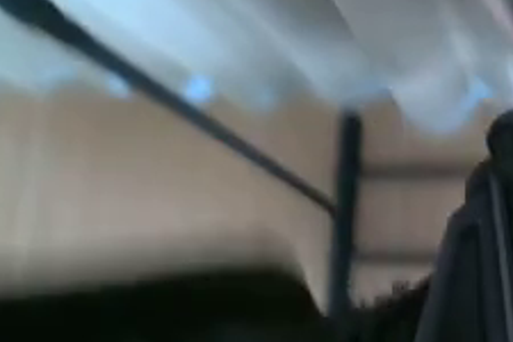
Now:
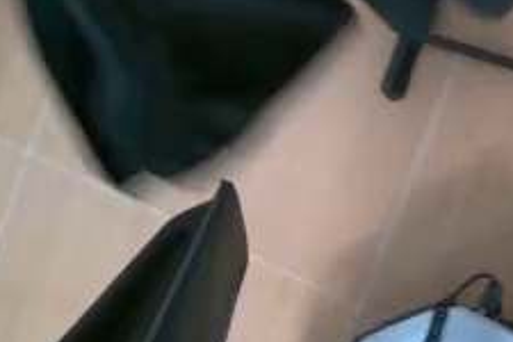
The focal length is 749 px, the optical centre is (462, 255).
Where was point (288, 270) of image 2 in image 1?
out of view
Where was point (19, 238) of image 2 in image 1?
out of view
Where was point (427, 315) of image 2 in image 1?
out of view
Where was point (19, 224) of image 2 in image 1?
out of view
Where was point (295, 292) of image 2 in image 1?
out of view
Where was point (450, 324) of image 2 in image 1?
out of view
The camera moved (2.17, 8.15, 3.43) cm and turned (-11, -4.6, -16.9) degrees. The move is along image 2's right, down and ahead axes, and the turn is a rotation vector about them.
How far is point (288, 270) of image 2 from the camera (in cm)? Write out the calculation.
Same point in image 1: out of view, so can't triangulate
Depth ≈ 143.9 cm
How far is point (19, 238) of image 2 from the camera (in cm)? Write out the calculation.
Same point in image 1: out of view, so can't triangulate
Depth ≈ 163.8 cm
